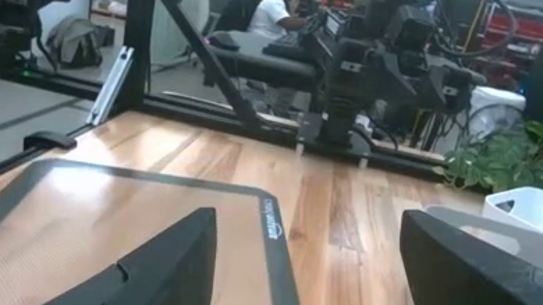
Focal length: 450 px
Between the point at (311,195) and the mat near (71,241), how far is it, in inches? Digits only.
12.2
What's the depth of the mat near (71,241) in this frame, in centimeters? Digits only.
40.3
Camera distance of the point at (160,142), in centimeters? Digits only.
67.9
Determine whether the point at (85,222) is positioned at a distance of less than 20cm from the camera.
no
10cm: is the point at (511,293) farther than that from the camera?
no
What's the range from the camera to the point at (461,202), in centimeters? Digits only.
69.4
